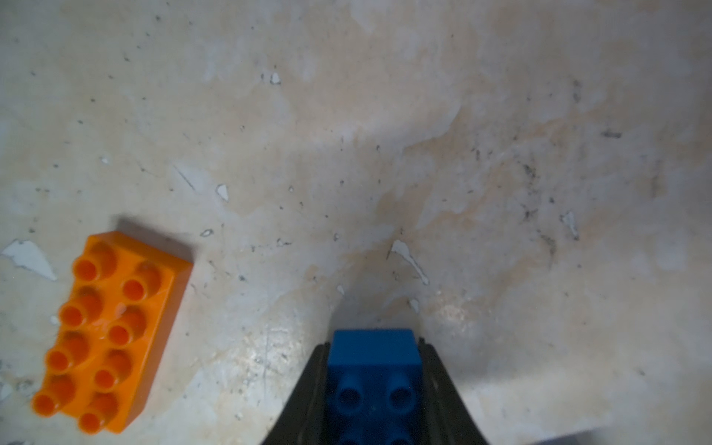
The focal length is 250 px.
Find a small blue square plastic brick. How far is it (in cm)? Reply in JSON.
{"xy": [374, 374], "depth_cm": 7.4}
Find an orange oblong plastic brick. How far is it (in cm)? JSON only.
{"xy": [117, 316], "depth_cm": 8.9}
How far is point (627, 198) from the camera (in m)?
0.096
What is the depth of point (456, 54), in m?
0.090
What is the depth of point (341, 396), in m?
0.074
